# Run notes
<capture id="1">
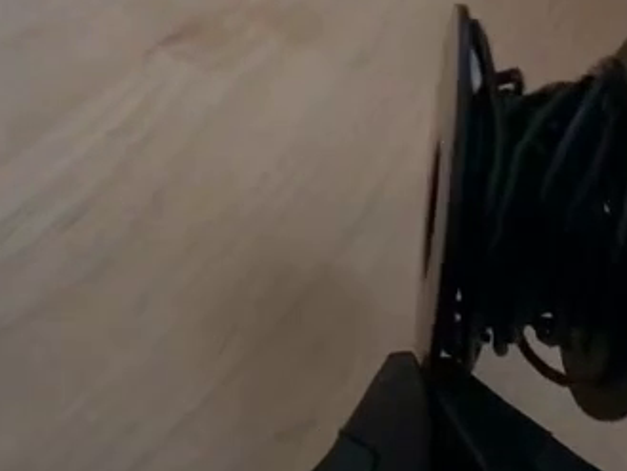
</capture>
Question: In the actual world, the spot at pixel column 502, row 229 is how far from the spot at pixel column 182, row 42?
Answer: 11.7 cm

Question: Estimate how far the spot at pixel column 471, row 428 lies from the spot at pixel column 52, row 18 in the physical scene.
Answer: 14.6 cm

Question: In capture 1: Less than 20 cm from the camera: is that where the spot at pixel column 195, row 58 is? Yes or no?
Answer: yes

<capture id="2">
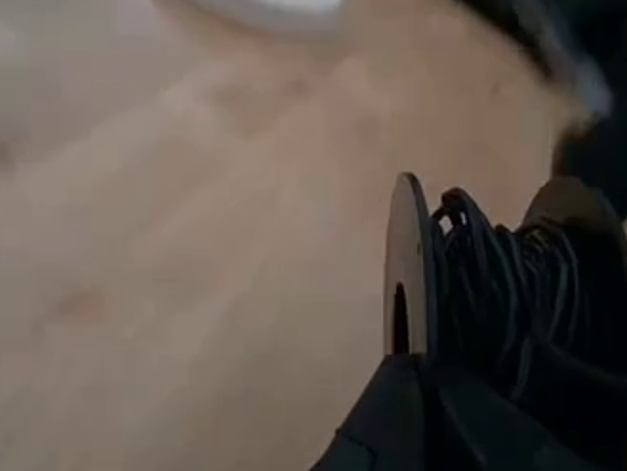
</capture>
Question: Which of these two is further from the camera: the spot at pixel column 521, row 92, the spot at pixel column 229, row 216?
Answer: the spot at pixel column 521, row 92

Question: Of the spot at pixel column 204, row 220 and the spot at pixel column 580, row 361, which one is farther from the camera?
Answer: the spot at pixel column 204, row 220

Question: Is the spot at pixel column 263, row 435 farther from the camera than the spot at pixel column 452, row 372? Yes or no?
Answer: yes

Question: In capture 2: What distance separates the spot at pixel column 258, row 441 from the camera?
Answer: 18.7 cm

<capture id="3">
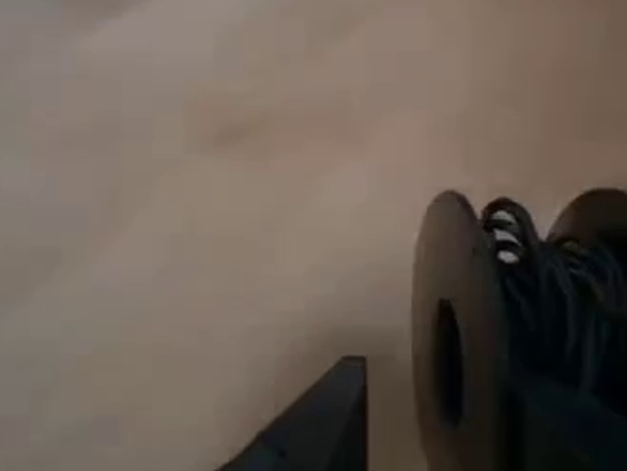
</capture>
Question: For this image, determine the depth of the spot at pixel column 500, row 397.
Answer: 9.1 cm

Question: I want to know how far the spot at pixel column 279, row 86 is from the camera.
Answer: 19.7 cm

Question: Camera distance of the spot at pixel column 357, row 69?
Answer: 21.8 cm

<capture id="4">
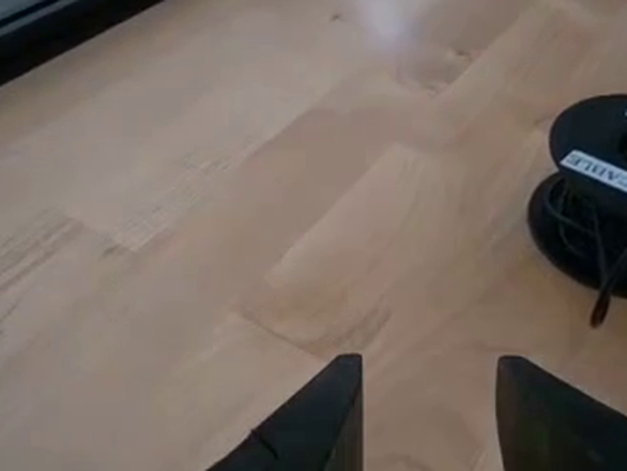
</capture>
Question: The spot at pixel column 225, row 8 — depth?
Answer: 34.3 cm

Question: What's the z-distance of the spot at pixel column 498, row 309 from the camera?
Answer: 18.9 cm

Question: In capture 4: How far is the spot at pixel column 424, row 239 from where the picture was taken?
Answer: 21.2 cm

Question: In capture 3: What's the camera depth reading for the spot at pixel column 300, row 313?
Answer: 15.6 cm

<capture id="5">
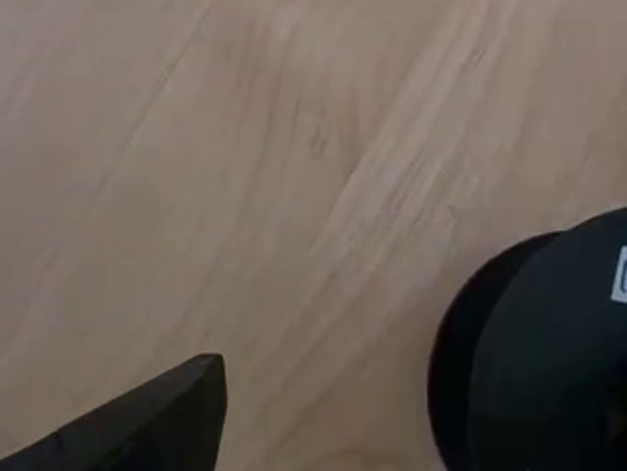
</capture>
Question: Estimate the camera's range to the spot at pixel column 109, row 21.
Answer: 13.6 cm

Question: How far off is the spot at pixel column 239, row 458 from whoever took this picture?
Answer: 12.3 cm

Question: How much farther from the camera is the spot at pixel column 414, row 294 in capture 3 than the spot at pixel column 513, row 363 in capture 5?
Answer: 7.0 cm

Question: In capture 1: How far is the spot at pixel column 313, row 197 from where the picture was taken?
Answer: 16.3 cm

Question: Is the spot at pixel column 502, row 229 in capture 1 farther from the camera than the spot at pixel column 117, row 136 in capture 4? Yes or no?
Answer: no

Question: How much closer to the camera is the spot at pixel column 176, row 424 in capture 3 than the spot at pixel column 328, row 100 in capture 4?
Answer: 14.8 cm

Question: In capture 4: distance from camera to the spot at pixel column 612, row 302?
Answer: 18.9 cm

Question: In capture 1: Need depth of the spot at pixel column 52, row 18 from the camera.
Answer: 16.4 cm

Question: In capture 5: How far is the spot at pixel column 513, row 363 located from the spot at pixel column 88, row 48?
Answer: 10.6 cm

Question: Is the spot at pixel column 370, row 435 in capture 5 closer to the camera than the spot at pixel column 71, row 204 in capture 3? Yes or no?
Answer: yes

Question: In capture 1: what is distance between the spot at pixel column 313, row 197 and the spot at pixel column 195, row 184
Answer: 3.0 cm

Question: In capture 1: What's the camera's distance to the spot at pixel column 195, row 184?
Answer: 15.3 cm

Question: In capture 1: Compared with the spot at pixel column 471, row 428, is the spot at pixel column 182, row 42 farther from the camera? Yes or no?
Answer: yes

